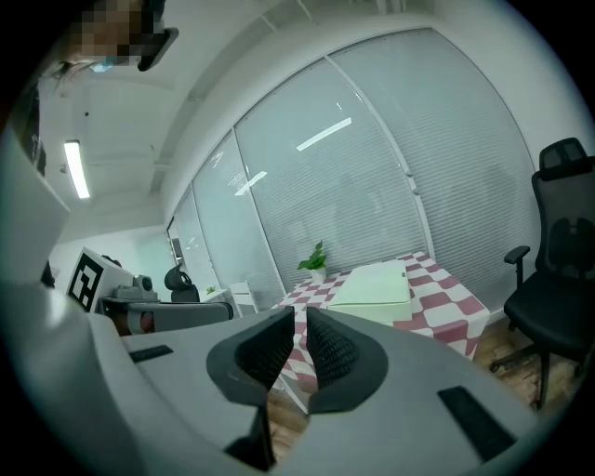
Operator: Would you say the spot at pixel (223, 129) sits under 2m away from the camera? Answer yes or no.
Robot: yes
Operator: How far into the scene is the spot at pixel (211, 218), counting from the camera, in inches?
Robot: approx. 59in
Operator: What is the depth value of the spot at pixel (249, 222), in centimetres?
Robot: approx. 123cm
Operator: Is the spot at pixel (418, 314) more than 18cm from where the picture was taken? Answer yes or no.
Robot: yes
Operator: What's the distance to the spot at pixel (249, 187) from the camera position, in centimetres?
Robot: approx. 117cm
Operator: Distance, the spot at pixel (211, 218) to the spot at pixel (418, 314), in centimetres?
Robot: approx. 187cm
